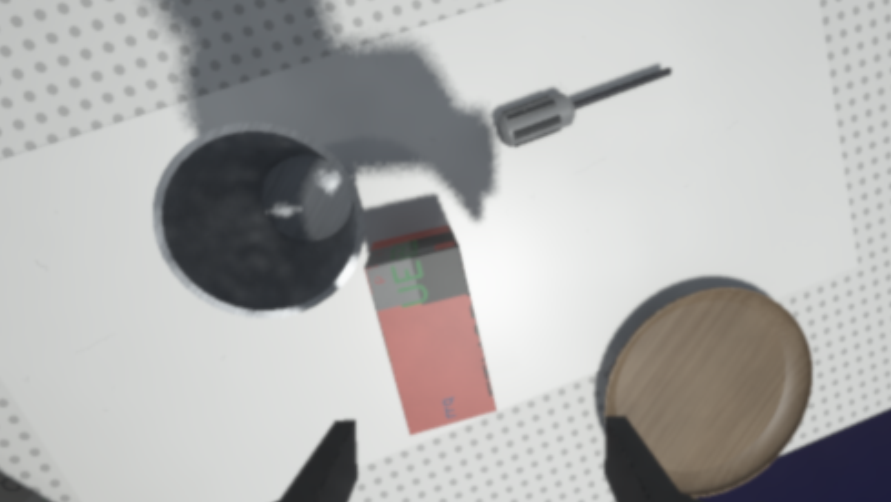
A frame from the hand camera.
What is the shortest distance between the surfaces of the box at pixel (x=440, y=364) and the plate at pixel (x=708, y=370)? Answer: ~7.9 centimetres.
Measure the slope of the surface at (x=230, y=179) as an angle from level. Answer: ~82 deg.
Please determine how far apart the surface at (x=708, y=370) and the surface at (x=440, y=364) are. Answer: ~19.3 centimetres.
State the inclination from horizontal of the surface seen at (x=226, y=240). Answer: ~82 deg.
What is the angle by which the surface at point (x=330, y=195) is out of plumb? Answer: ~90 deg.
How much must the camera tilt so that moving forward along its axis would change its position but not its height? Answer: ~76 deg.
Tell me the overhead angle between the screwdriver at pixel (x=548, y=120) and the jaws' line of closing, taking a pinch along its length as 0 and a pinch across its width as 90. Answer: ~20 deg.
